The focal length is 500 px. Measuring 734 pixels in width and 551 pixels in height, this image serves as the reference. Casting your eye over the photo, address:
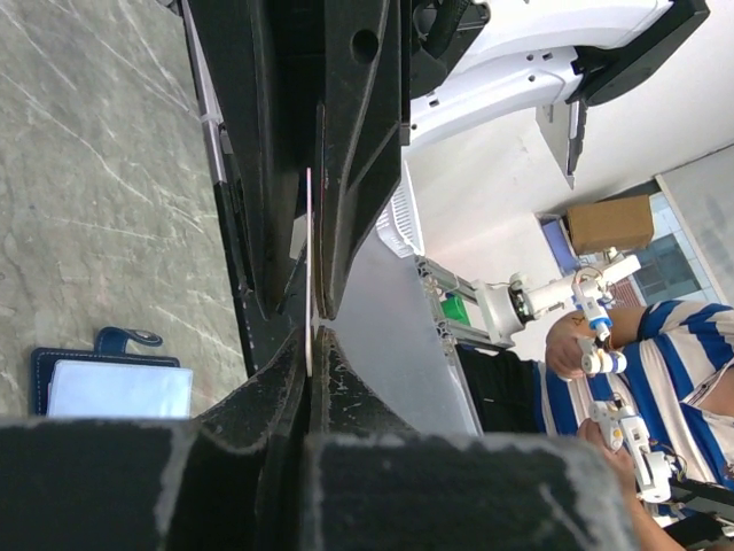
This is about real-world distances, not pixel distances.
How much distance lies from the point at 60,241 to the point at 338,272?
254 mm

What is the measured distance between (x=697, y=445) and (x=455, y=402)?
49.2 cm

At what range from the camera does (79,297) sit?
1.018ft

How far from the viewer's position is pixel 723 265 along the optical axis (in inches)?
94.43

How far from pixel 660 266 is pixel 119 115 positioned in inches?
105.73

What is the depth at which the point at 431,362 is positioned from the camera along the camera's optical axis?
0.81 meters

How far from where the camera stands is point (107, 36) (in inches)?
17.13

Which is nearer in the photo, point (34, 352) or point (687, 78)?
point (34, 352)

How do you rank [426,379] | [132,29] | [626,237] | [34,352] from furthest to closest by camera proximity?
[626,237] → [426,379] → [132,29] → [34,352]

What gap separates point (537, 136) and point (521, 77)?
4.473ft

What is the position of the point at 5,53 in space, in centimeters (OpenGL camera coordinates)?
(-25.7, 15.8, -33.3)

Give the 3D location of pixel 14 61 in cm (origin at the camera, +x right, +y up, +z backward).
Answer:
(-25.3, 15.3, -33.7)

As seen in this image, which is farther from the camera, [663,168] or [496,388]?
[663,168]

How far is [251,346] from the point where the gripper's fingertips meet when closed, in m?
0.31

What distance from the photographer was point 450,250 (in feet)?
8.62

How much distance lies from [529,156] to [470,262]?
841 mm

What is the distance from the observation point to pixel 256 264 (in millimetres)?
149

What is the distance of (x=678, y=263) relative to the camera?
8.187ft

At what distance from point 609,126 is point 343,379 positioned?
2047 mm

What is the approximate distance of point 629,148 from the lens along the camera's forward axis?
2.09m

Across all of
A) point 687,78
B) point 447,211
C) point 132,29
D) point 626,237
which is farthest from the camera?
point 626,237

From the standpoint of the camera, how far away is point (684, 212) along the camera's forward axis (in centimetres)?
247.5

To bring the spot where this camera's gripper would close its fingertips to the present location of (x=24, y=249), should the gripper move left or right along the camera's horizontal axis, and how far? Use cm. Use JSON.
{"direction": "left", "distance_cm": 19.6}

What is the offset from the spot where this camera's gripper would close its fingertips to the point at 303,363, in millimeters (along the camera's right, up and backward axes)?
(1, -1, 40)

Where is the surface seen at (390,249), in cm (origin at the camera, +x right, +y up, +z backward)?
(3.9, 4.4, -84.8)

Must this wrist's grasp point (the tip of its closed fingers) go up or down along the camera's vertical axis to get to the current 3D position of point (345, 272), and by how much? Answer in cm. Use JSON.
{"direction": "up", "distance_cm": 1.9}
